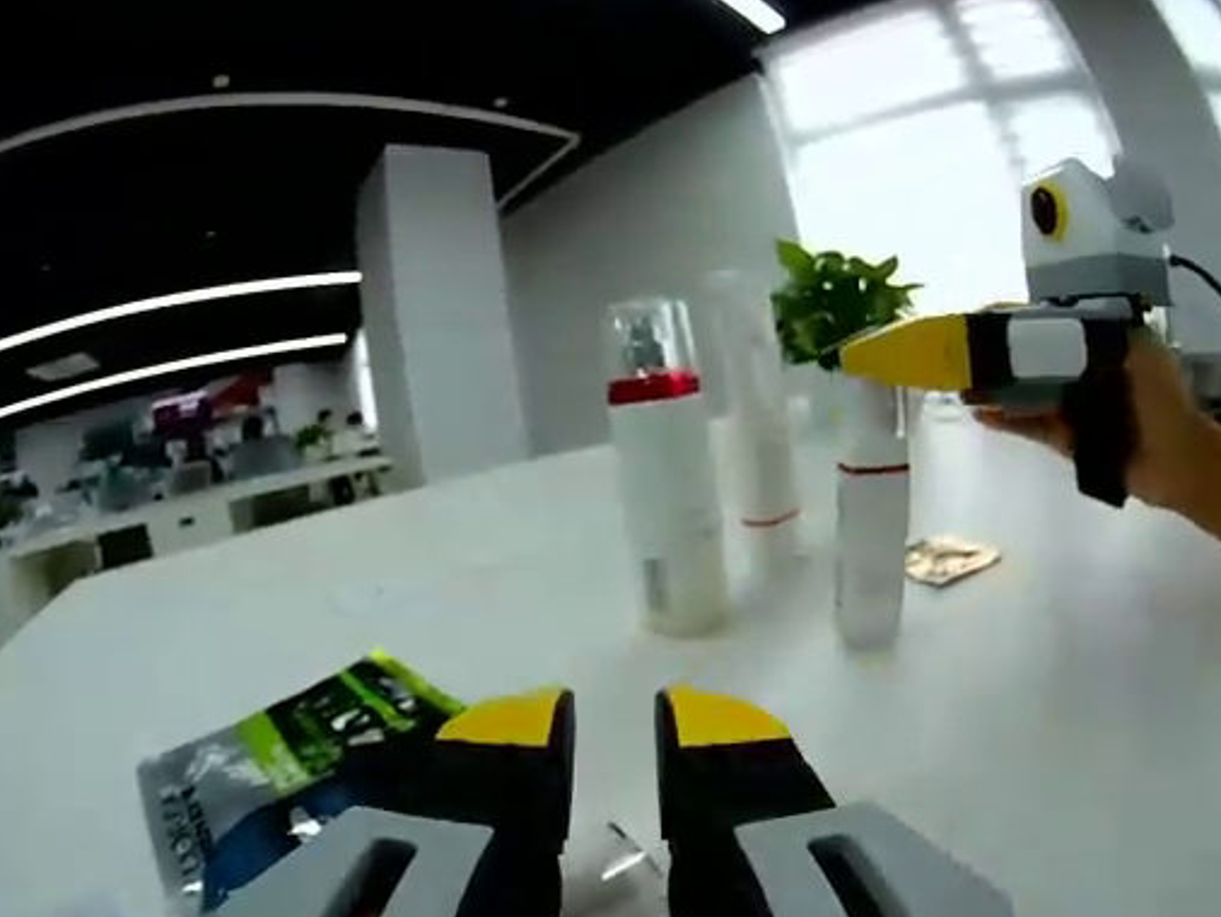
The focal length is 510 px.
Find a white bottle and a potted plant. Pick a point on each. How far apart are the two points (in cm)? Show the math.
White bottle: pixel (659, 423), depth ≈ 23.2 cm
Potted plant: pixel (836, 293), depth ≈ 83.4 cm
Offset across the image ≈ 49.1 cm
Depth offset = 83.4 − 23.2 = 60.2 cm
Distance = √(offset across the image² + depth offset²) = √(49.1² + 60.2²) = 77.7 cm
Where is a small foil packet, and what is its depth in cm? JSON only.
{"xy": [944, 558], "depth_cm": 25.2}
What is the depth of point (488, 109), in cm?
244.0
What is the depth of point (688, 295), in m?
2.785
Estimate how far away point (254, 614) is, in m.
0.337
